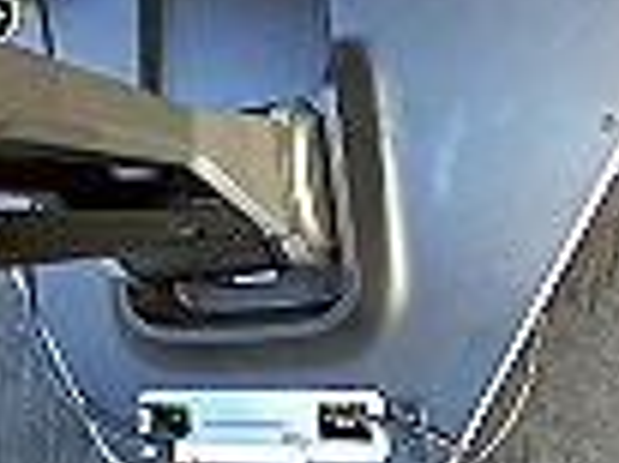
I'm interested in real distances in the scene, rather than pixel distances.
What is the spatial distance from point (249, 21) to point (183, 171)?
0.29 metres

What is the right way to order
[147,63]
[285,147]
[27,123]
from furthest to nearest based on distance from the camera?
[147,63] → [285,147] → [27,123]

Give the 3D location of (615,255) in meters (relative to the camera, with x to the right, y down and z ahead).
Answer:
(0.332, 0.026, 0.592)

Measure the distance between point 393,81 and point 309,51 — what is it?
10.2 centimetres

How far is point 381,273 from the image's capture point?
1.382ft

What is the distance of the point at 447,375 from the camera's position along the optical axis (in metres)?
0.40

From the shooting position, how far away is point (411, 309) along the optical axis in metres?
0.41

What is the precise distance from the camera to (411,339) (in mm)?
413

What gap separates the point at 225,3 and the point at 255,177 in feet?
0.95

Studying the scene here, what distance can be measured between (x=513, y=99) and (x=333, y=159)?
0.14m

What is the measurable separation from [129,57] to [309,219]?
0.939 ft

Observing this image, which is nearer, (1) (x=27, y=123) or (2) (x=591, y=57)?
(1) (x=27, y=123)

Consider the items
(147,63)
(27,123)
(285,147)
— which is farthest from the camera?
(147,63)

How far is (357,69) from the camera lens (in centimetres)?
44.4

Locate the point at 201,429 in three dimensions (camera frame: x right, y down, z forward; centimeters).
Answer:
(-9.7, 17.7, 45.8)

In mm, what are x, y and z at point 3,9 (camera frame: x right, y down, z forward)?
(-343, -249, 566)

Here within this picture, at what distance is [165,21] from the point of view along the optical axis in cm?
55.4

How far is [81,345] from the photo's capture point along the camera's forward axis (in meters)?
0.51

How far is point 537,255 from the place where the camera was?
1.278 ft

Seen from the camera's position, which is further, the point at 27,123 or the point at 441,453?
the point at 441,453

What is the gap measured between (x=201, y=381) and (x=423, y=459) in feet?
0.65

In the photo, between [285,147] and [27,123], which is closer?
[27,123]

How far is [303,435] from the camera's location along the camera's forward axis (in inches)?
16.96
